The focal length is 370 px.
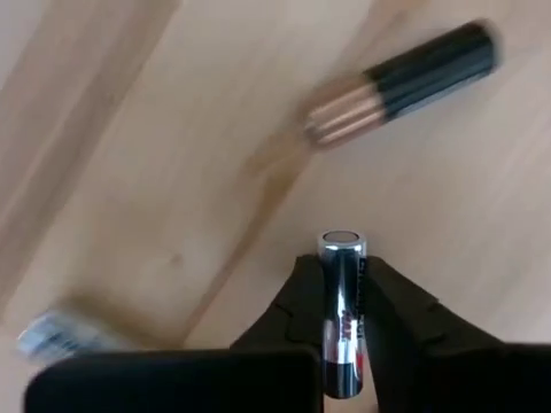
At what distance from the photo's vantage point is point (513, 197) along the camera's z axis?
0.10 metres

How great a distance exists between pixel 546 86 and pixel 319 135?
0.07m

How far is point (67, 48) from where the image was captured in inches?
3.40

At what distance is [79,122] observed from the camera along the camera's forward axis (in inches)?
3.57

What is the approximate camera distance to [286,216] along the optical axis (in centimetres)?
9.9

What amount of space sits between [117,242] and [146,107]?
3.5cm

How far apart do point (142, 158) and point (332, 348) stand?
67 millimetres

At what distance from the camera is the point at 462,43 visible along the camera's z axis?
8.1cm

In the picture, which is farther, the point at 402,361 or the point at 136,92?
the point at 136,92

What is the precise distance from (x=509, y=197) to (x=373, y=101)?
54 millimetres

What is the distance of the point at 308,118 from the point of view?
8.6 cm

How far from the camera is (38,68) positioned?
8.7 centimetres

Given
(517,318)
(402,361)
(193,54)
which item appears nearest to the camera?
(402,361)

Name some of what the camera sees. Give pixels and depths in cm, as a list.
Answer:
- silvery battery (338,288): 9.4 cm

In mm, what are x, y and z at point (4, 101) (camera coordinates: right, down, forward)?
(-61, -24, 89)

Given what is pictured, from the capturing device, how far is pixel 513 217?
10.3 centimetres

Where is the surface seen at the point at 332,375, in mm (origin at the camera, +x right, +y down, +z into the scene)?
(15, 44, 97)

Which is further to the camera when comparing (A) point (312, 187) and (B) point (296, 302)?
(A) point (312, 187)
